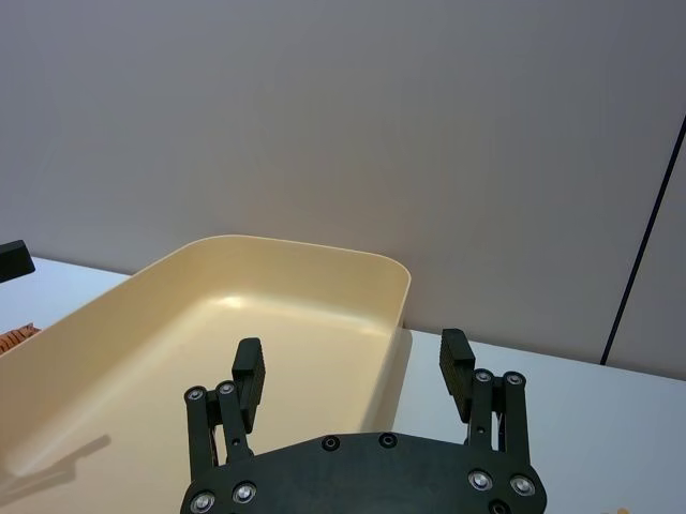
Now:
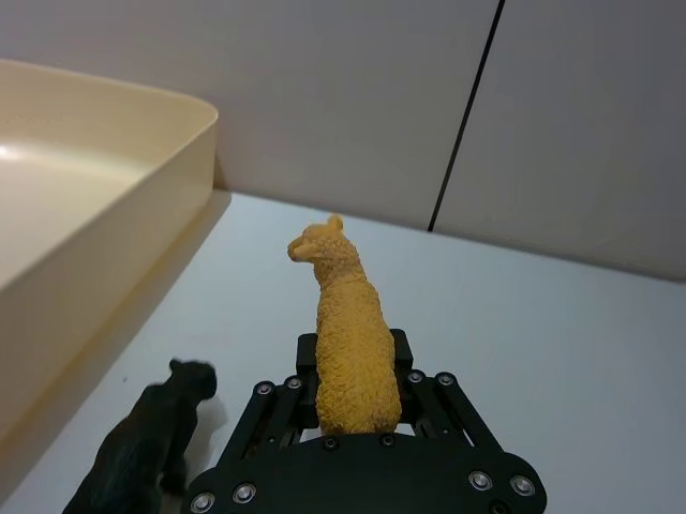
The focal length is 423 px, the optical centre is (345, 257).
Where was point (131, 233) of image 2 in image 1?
[376, 397]
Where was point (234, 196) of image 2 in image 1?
[412, 333]
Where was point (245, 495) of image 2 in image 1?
on the gripper
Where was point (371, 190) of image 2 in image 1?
[541, 327]
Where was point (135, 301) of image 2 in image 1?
hidden
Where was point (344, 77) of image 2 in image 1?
[517, 235]
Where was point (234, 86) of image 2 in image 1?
[418, 245]
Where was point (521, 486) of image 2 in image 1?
on the gripper
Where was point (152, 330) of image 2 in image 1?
hidden
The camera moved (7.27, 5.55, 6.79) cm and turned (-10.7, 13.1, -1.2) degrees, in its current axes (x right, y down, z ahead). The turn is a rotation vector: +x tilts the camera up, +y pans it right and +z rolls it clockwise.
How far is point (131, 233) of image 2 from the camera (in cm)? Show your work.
In image 1: (376, 397)
Lens distortion: small
With the camera's turn undone = (376, 397) rotated by (10.7, -13.1, 1.2) degrees = (277, 314)
Disparity in x = 277 - 131 = 146 px
Pixels from centre = 277 - 345 = -68 px
Depth = (focal length · move right - pixels from centre · move ahead) / disparity = (423 · 7.27 - (-68) · 6.79) / 146 = (3075.21 - (-461.72)) / 146 = 3536.93 / 146 = 24.2 cm
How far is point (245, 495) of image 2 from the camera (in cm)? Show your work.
In image 1: it moves with the camera, so can't triangulate
Depth ≈ 9.8 cm
